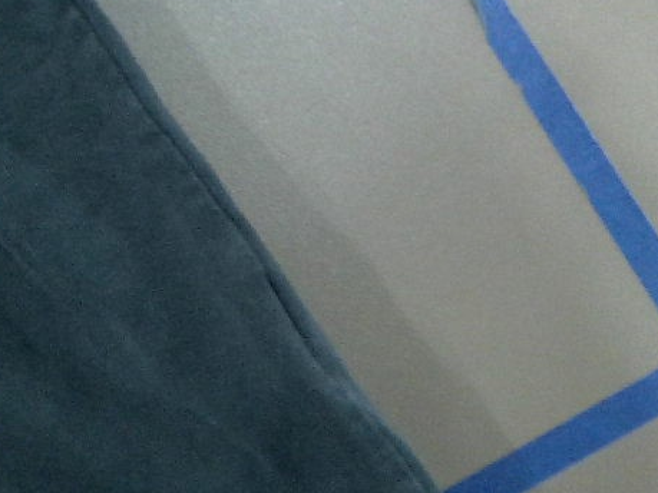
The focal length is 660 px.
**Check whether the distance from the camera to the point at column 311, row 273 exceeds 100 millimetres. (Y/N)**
Y.

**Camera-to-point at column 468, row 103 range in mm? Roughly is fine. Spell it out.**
One hundred eighty millimetres.

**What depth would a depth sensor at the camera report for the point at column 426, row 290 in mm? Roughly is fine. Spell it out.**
One hundred seventy-seven millimetres.

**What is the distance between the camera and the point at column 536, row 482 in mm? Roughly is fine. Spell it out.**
One hundred seventy millimetres.

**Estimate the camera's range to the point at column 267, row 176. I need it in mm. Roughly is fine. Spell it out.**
One hundred eighty-three millimetres.

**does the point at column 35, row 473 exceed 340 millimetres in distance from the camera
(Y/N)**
N.

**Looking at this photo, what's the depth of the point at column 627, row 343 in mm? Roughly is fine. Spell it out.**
One hundred seventy-one millimetres.

